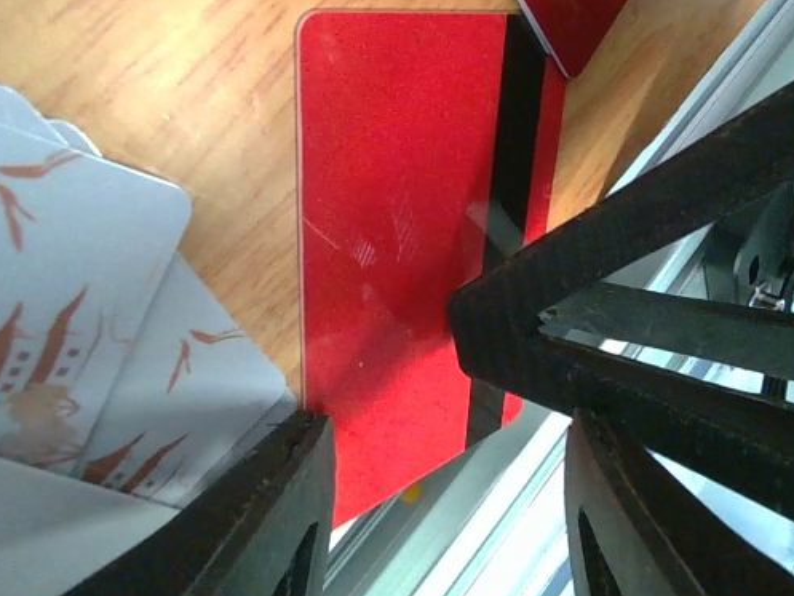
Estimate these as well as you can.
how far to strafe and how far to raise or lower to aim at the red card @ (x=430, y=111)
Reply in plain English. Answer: The end effector points straight at the red card @ (x=430, y=111) after shifting 0.00 metres left and 0.05 metres up.
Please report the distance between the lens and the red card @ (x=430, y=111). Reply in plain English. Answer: Measured from the camera, the red card @ (x=430, y=111) is 0.09 metres away.
